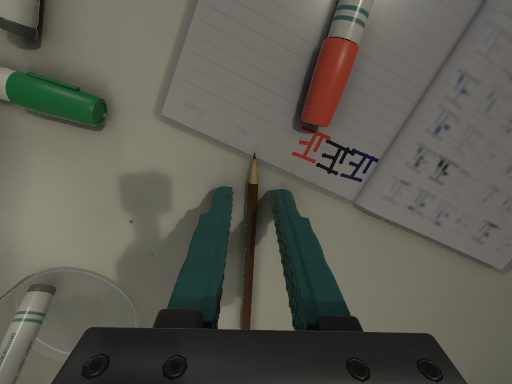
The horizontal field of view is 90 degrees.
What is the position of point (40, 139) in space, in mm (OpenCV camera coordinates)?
(-135, -33, 159)

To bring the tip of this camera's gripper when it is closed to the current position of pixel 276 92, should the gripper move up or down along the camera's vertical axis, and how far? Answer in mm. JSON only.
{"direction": "up", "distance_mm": 64}

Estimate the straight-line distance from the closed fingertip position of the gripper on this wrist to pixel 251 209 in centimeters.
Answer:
0.9

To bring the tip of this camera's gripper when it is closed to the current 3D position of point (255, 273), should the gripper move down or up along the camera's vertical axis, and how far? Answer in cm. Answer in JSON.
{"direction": "down", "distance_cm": 6.0}

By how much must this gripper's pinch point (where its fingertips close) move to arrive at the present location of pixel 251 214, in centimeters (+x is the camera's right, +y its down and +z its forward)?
(-0.1, 1.1, 0.7)

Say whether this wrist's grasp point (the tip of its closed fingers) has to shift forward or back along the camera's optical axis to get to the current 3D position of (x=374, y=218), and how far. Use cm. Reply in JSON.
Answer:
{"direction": "forward", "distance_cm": 2.0}

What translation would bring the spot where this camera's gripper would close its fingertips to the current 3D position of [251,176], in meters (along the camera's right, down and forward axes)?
(-0.001, -0.015, -0.002)

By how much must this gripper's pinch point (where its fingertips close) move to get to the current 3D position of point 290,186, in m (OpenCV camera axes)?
(0.026, -0.009, 0.008)

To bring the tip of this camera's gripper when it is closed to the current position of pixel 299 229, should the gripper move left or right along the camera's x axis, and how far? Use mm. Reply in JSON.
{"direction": "right", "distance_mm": 22}

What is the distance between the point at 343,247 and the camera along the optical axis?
0.644 ft

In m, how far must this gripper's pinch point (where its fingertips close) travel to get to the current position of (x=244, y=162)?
0.03

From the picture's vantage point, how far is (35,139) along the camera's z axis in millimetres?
159

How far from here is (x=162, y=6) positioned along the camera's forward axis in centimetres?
13.7

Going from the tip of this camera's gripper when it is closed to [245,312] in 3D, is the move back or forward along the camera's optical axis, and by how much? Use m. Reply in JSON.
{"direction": "forward", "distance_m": 0.039}

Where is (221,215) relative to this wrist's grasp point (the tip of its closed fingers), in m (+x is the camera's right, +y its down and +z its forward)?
(-0.015, 0.007, -0.040)

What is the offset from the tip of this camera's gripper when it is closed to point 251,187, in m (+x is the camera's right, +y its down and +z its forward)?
(-0.001, -0.008, 0.000)

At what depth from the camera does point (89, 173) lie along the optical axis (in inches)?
6.62

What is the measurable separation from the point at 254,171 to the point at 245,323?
131mm
